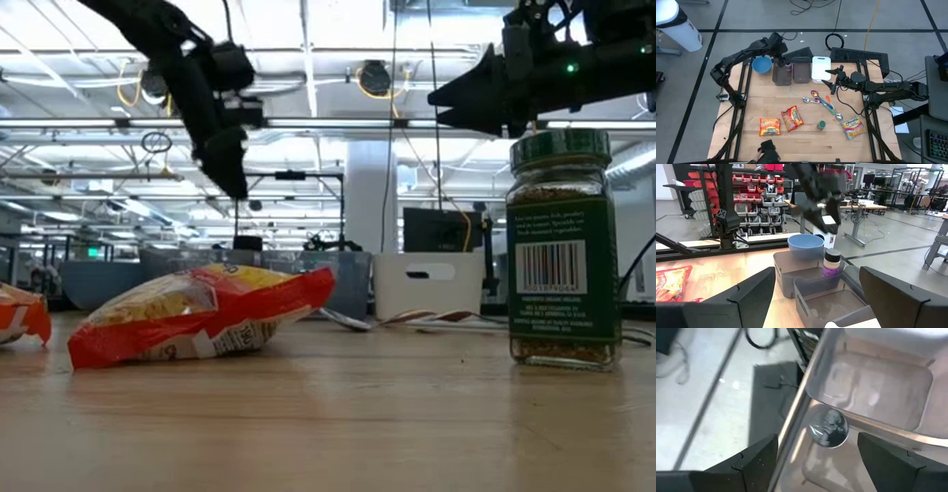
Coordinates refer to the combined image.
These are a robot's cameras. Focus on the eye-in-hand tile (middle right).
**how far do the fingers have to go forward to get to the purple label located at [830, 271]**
27.5 centimeters.

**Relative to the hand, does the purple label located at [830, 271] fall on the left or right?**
Right.

